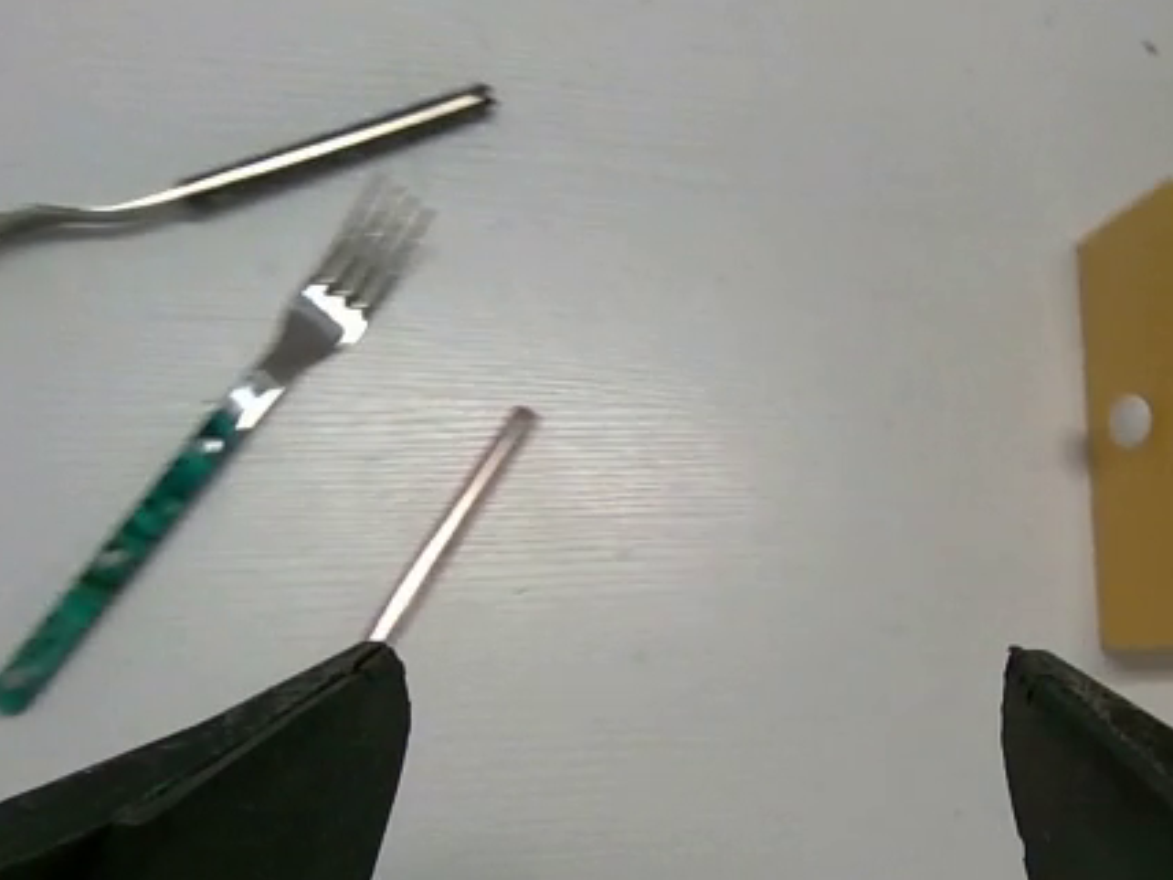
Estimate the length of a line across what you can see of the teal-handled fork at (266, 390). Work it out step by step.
Physical size ≈ 21.6 cm
Edge pixels: (23, 711), (412, 200)
Size in the image = √((412 − 23)² + (711 − 200)²) = 642 px
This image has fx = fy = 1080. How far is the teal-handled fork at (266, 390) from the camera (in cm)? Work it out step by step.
Distance = focal length × physical size / size in the image = 1080 × 21.6 / 642 = 36.3 cm
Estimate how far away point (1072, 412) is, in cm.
46.9
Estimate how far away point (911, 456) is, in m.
0.443
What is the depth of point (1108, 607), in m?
0.455
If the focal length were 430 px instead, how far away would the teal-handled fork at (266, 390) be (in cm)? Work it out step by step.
Distance = focal length × physical size / size in the image = 430 × 21.6 / 642 = 14.5 cm
